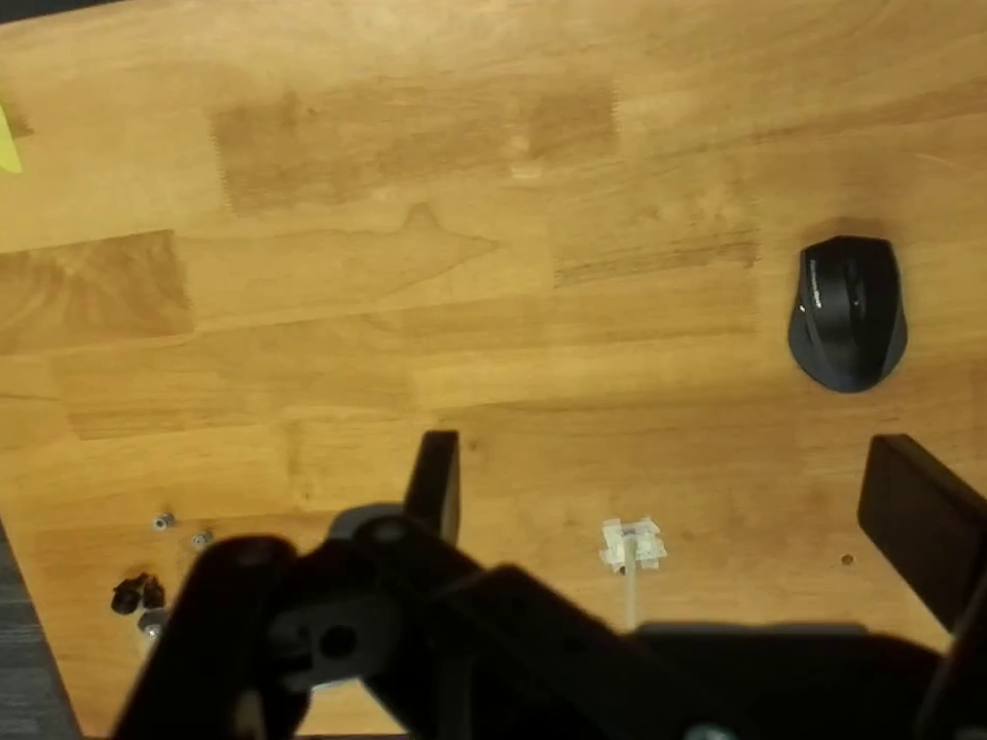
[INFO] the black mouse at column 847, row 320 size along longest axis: 10.0 cm.
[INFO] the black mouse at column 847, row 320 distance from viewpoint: 46.3 cm.
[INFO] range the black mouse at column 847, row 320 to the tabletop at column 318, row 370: 36.8 cm.
